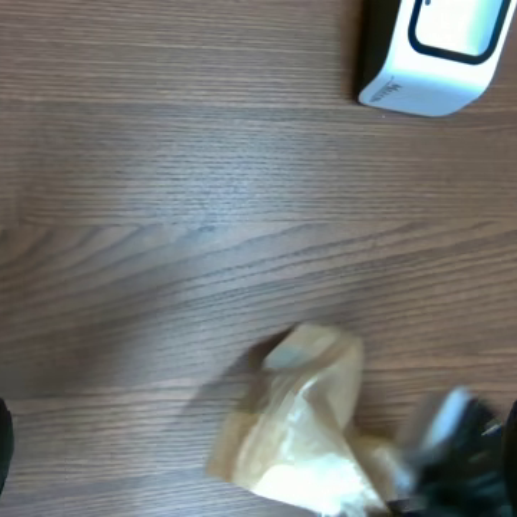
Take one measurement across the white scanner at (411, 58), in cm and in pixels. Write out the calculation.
Physical size ≈ 9.8 cm
Edges: (362, 58), (499, 58)
Size in the image = 499 − 362 = 137 px
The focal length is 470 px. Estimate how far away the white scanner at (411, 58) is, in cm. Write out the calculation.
Depth = focal length × physical size ÷ size in the image = 470 × 9.8 ÷ 137 = 33.6 cm
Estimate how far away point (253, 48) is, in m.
0.363
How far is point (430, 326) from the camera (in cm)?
41.3
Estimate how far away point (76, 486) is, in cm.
34.9
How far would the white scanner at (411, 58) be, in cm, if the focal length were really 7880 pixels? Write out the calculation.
Depth = focal length × physical size ÷ size in the image = 7880 × 9.8 ÷ 137 = 563.7 cm
